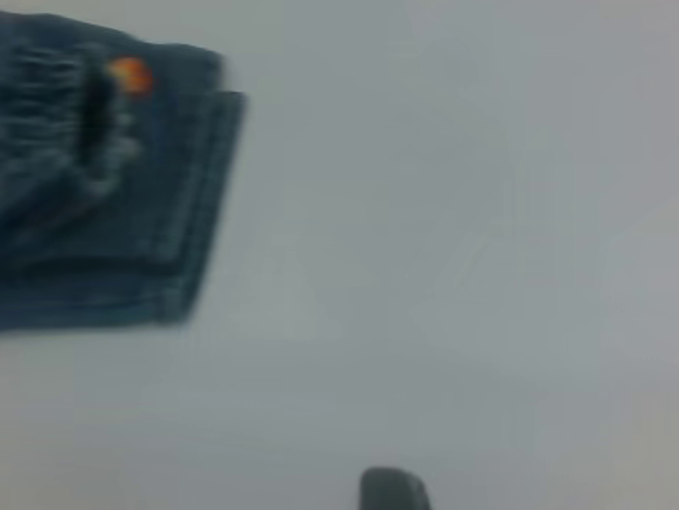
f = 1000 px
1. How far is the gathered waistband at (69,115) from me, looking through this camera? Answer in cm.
53.1 cm
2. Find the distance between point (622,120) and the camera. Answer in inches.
25.4 in
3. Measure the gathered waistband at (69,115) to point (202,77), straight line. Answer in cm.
12.5 cm
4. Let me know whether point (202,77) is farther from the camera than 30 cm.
yes
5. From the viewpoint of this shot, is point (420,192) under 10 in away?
no
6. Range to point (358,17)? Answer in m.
0.704 m
